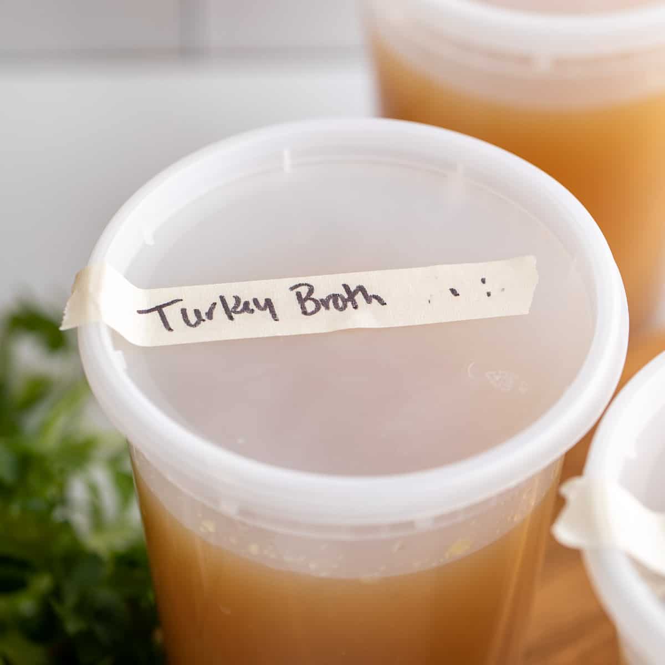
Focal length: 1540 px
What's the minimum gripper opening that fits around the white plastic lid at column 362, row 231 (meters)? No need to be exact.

About 0.12 m.

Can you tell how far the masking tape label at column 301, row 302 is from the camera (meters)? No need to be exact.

About 0.33 m.

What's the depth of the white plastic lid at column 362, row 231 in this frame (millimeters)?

About 355 mm.

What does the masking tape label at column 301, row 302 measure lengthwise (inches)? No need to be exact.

About 4 in.

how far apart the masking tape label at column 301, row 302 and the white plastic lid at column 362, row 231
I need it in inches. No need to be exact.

About 1 in.

